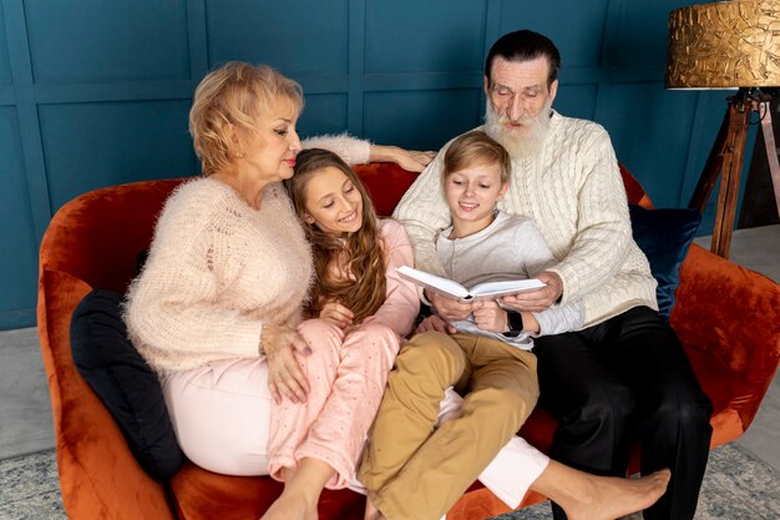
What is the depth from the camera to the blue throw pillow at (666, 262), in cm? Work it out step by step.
Edges: (674, 208), (666, 319)
Real size across the view ≈ 36.3 cm
Size in pixels = √((674 - 666)² + (319 - 208)²) = 111 px
Focal length ≈ 680 px
Distance = focal length × real size / size in pixels = 680 × 36.3 / 111 = 222.4 cm
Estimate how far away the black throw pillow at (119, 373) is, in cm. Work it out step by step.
Edges: (82, 298), (166, 480)
Real size across the view ≈ 40.6 cm
Size in pixels = √((166 - 82)² + (480 - 298)²) = 200 px
Distance = focal length × real size / size in pixels = 680 × 40.6 / 200 = 138.0 cm
